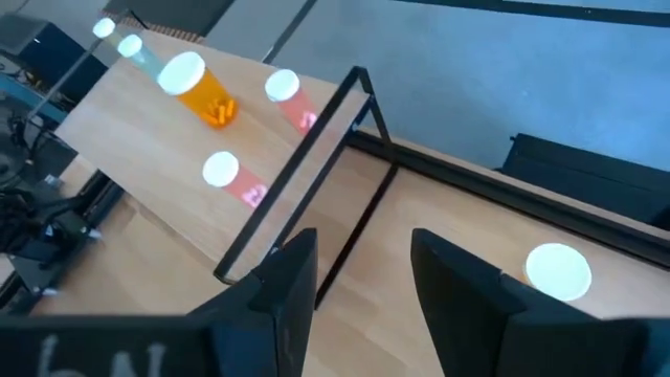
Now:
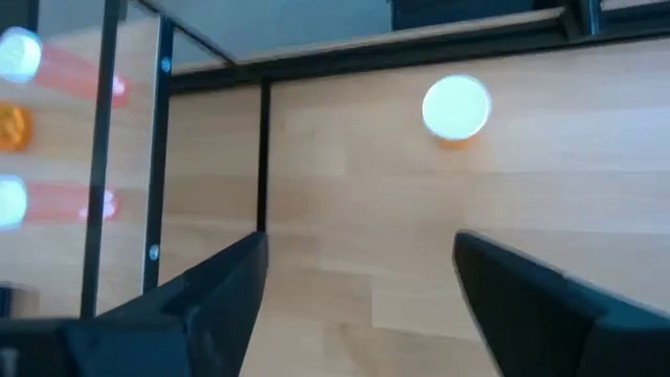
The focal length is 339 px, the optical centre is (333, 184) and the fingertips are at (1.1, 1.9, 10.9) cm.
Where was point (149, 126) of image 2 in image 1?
[321, 162]
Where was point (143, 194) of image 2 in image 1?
[291, 207]
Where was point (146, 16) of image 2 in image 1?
[362, 90]
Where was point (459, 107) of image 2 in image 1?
[562, 275]
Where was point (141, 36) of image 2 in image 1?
[352, 101]
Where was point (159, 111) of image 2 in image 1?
[333, 156]
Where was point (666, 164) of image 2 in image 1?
out of view
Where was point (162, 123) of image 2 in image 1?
[330, 164]
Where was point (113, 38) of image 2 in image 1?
[340, 98]
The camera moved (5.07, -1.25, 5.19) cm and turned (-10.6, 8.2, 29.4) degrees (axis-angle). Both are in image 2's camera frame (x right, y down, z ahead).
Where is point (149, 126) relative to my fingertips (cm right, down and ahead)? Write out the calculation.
Same point in image 1: (321, 162)
Lens distortion: small
With the camera's turn undone = (321, 162) rotated by (10.6, -8.2, -29.4) degrees = (247, 121)
Parallax in x = 247 - 149 = 98 px
Pixels from centre = 247 - 333 = -86 px
Depth = (focal length * move right - pixels from centre * move ahead) / parallax = (339 * 5.07 - (-86) * 5.19) / 98 = (1718.73 - (-446.34)) / 98 = 2165.07 / 98 = 22.1 cm
Right of the camera = (x - centre x) * depth / focal length = (149 - 333) * 22.1 / 339 = -12.0 cm
Down from the camera = (y - centre y) * depth / focal length = (126 - 184) * 22.1 / 339 = -3.8 cm
Offset = (right, down, depth) - fingertips = (-12.0, -3.8, 22.1) - (1.1, 1.9, 10.9) = (-13.1, -5.7, 11.2) cm
If I closed now, would that point be between the fingertips? no
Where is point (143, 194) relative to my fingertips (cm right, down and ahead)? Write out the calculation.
Same point in image 1: (291, 207)
Lens distortion: small
With the camera's turn undone = (291, 207) rotated by (10.6, -8.2, -29.4) degrees = (244, 177)
Parallax in x = 244 - 143 = 101 px
Pixels from centre = 244 - 333 = -89 px
Depth = (focal length * move right - pixels from centre * move ahead) / parallax = (339 * 5.07 - (-89) * 5.19) / 101 = (1718.73 - (-461.91)) / 101 = 2180.64 / 101 = 21.6 cm
Right of the camera = (x - centre x) * depth / focal length = (143 - 333) * 21.6 / 339 = -12.1 cm
Down from the camera = (y - centre y) * depth / focal length = (194 - 184) * 21.6 / 339 = 0.6 cm
Offset = (right, down, depth) - fingertips = (-12.1, 0.6, 21.6) - (1.1, 1.9, 10.9) = (-13.2, -1.3, 10.7) cm
If I closed now, would that point be between the fingertips? no
